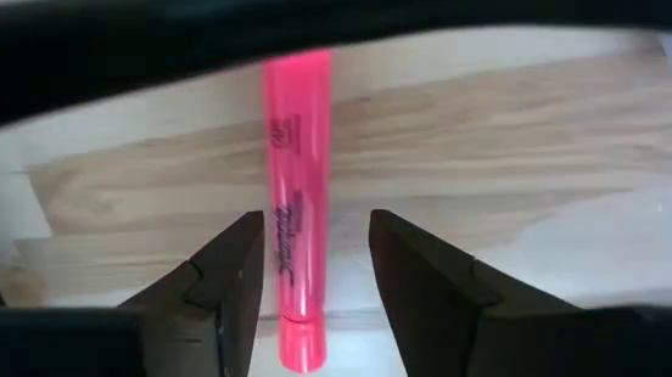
The separation between the fingertips and the pink highlighter-style marker measures 1 centimeter.
